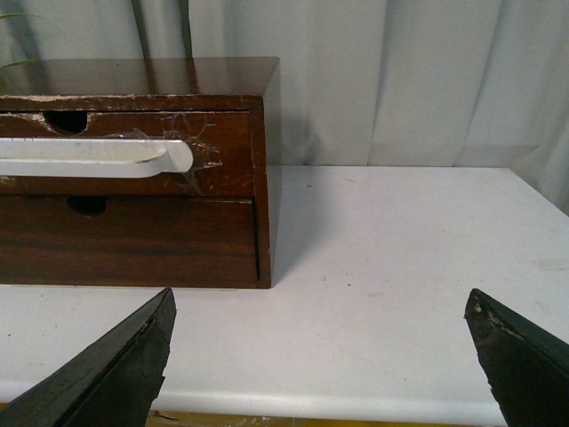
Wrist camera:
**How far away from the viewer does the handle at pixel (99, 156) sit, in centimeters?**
30.2 cm.

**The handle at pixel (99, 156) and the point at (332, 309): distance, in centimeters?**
26.8 cm.

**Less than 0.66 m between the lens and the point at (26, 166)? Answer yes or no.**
Yes.

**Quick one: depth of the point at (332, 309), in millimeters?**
376 mm.

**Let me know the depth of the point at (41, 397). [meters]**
0.062 m.

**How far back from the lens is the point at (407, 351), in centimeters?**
32.9 cm.

